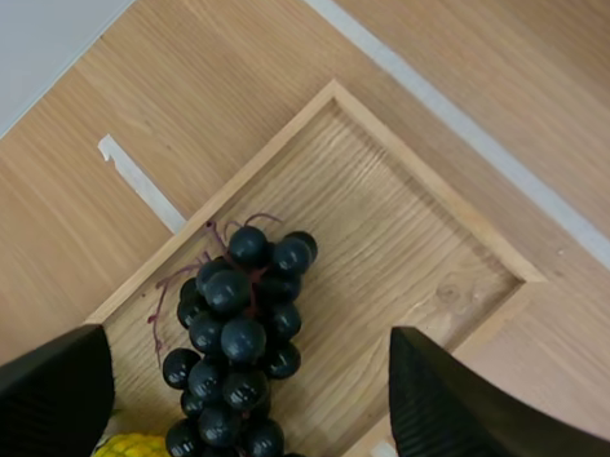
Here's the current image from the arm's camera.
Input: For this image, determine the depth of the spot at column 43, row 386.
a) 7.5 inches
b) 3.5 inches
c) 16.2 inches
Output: b) 3.5 inches
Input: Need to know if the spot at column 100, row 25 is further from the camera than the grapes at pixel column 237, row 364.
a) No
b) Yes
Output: b) Yes
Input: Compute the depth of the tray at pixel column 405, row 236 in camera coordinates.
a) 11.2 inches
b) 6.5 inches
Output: a) 11.2 inches
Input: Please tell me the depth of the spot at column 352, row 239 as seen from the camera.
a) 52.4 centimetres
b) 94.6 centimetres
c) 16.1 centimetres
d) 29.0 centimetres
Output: d) 29.0 centimetres
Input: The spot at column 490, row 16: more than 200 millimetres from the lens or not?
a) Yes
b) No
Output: a) Yes
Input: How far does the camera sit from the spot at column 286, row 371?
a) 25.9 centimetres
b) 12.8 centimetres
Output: a) 25.9 centimetres
